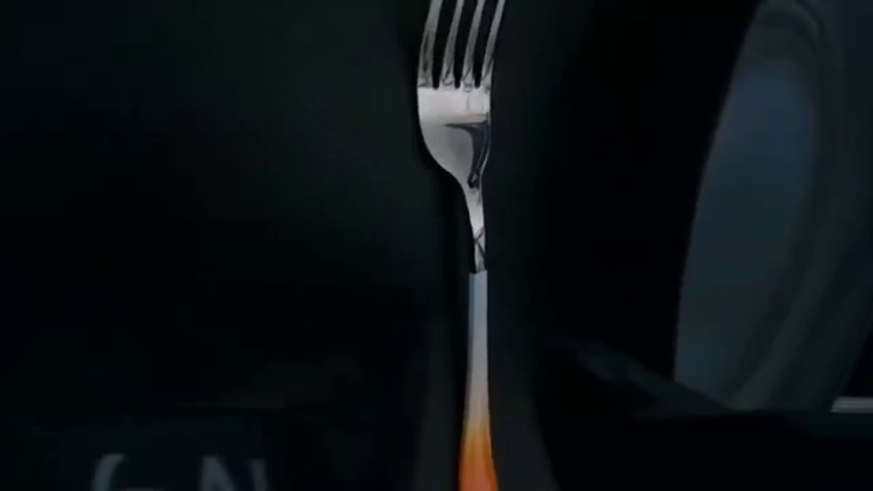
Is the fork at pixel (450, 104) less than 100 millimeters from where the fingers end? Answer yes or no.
Yes
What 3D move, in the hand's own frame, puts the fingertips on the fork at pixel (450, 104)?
8 millimeters left, then 52 millimeters up, then 9 millimeters forward
